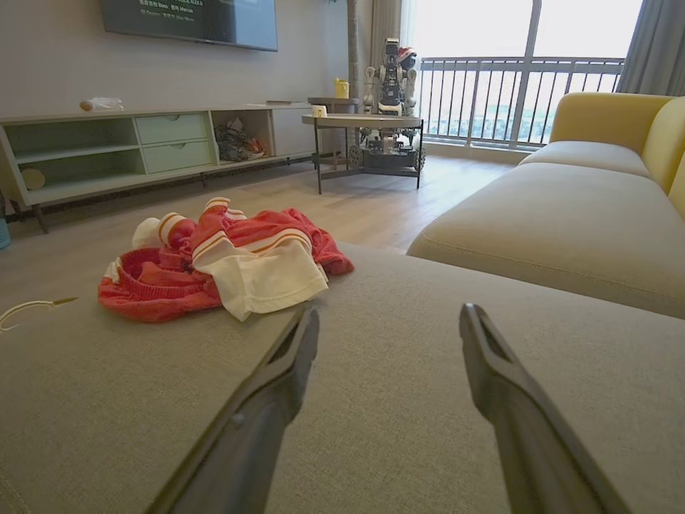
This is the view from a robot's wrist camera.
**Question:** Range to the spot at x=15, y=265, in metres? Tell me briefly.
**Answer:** 1.48m.

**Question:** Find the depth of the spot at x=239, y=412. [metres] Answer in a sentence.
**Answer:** I'd say 0.07m.

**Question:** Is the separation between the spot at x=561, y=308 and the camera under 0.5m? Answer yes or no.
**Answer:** Yes.

